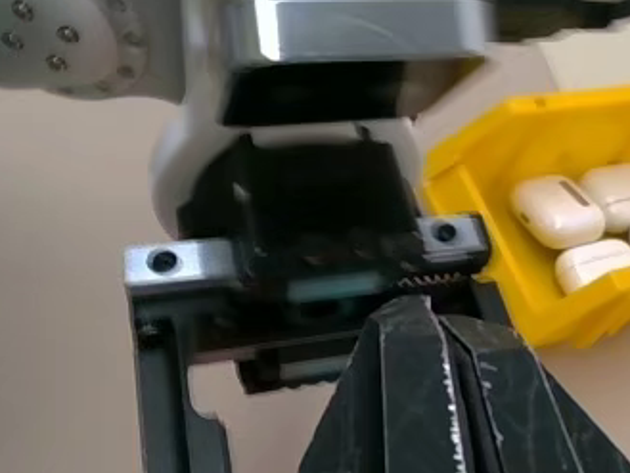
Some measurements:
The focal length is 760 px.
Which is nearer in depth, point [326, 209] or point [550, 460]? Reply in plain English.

Point [550, 460], I think.

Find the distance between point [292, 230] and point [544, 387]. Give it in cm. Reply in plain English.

They're about 9.2 cm apart.

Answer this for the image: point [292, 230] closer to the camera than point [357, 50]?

no

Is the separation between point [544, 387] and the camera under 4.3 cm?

no

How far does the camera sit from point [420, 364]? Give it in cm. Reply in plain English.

It's about 7.1 cm away.

